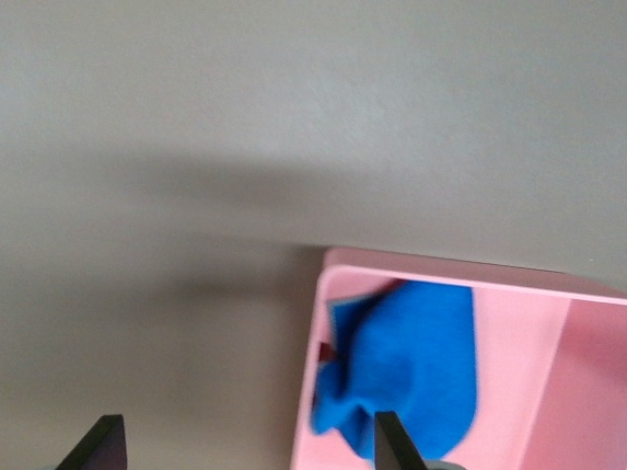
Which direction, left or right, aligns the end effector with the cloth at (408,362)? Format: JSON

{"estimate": "right"}

